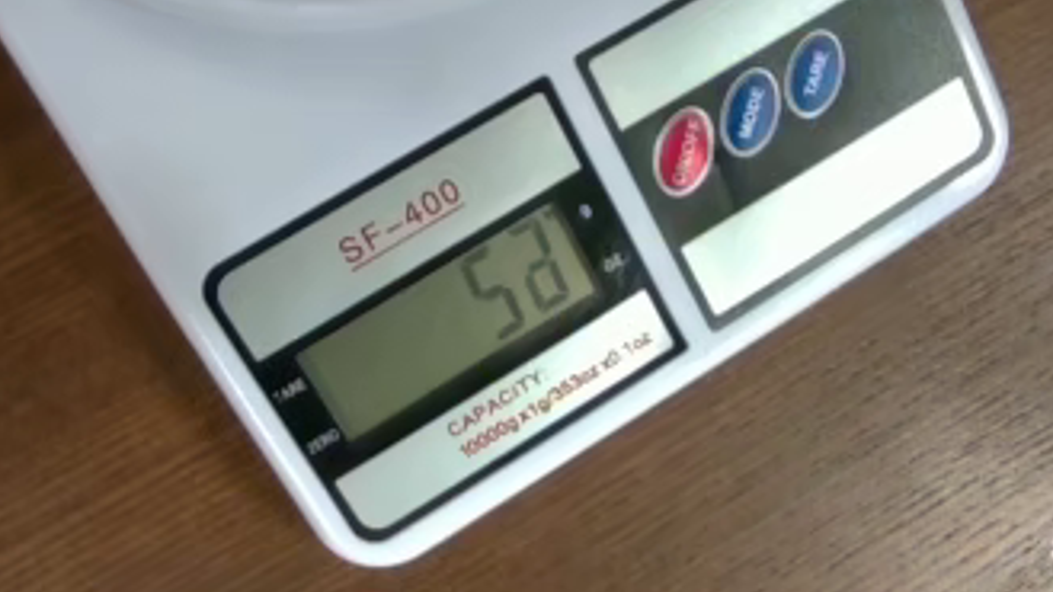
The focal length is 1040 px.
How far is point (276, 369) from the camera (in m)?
0.174
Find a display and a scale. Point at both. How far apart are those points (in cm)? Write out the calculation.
Display: pixel (513, 283), depth ≈ 18.1 cm
Scale: pixel (497, 139), depth ≈ 17.6 cm
Offset across the image ≈ 2.4 cm
Depth offset = 18.1 − 17.6 = 0.5 cm
Straight-line distance = √(offset across the image² + depth offset²) = √(2.4² + 0.5²) = 2.5 cm
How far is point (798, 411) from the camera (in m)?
0.211
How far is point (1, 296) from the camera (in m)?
0.183
